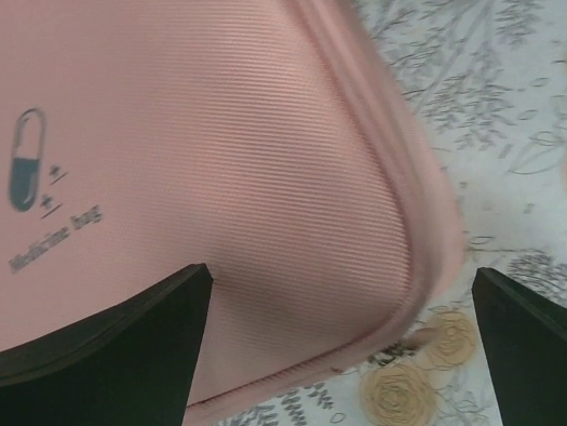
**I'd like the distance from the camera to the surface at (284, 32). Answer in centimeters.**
Approximately 14.8 cm.

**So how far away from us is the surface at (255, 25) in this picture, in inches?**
The surface at (255, 25) sits about 6.0 in away.

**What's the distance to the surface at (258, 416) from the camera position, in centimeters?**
The depth is 26.7 cm.

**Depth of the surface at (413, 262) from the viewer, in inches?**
The surface at (413, 262) sits about 5.1 in away.

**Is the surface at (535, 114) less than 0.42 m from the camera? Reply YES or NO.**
YES

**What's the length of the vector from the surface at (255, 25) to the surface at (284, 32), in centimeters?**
That's roughly 1.1 cm.

